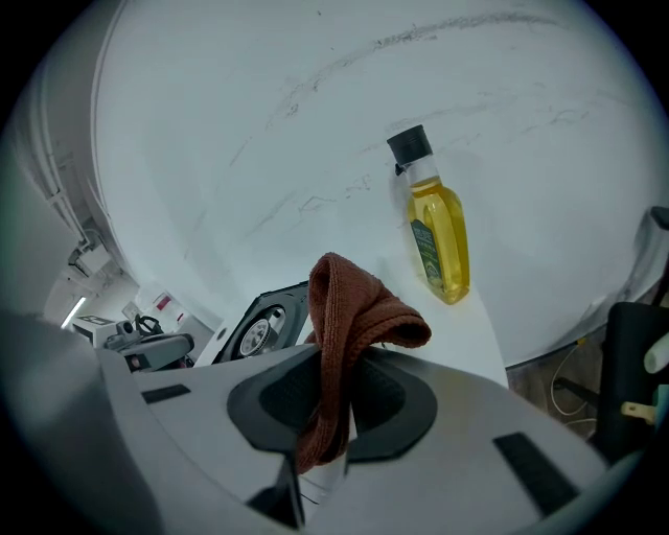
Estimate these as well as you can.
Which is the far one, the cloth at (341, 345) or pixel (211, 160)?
Pixel (211, 160)
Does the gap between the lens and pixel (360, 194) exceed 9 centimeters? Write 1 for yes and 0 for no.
1
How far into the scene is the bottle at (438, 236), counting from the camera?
Approx. 13.2 centimeters
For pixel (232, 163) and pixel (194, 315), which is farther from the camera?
Pixel (194, 315)
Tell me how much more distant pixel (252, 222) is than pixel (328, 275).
Approx. 16.3 centimeters
